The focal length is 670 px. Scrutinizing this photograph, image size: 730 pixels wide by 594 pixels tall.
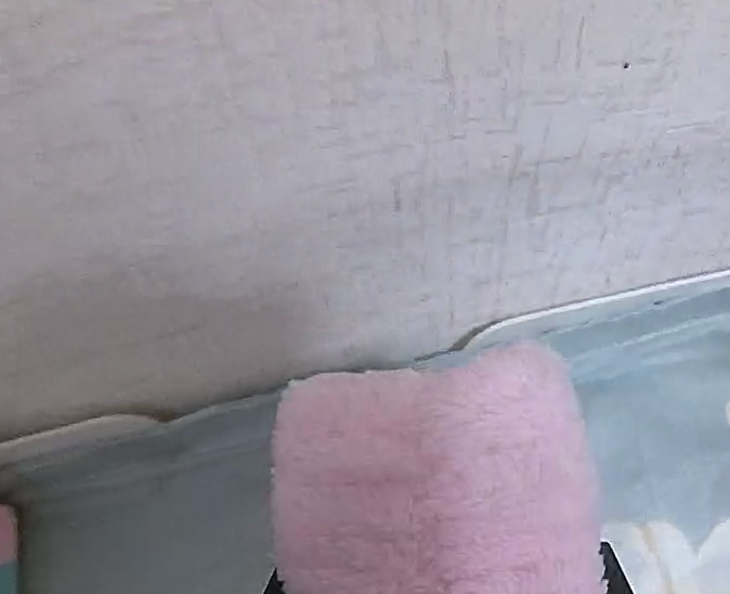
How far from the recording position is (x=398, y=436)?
105 mm

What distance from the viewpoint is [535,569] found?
0.293 ft

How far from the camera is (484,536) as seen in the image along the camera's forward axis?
9.3 centimetres

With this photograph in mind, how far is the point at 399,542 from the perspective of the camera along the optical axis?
95 mm

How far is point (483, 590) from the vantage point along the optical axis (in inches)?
3.49

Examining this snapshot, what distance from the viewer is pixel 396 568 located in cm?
9.3

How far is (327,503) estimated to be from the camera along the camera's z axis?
0.330ft

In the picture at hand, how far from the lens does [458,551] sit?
92 millimetres

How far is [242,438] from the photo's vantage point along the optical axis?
10.20 inches
